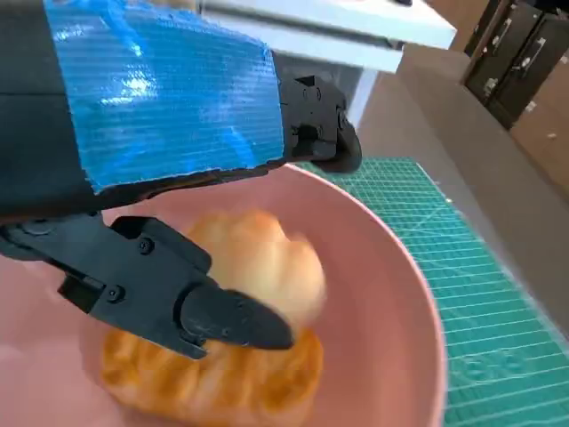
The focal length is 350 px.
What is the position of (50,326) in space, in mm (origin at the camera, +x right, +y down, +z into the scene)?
(-142, 68, 210)

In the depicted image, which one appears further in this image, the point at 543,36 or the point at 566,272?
the point at 543,36

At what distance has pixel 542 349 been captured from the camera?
27.5 centimetres

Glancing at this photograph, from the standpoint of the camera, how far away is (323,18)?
0.862m

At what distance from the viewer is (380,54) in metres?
0.923

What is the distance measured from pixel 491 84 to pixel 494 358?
9.701 ft

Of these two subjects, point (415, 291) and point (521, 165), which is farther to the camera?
point (521, 165)

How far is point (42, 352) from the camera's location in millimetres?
200

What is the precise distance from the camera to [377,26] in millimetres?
872

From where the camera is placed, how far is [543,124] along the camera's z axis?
2.086m

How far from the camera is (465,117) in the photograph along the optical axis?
246.7cm

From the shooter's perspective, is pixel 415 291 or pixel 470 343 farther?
pixel 470 343

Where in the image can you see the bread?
(233,378)

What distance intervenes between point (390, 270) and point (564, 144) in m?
2.337

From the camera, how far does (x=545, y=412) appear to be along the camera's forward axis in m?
0.237

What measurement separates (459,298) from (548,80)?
2.465m

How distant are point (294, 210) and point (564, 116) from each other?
239.6 centimetres

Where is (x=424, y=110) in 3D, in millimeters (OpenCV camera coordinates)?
(991, -735, 2431)
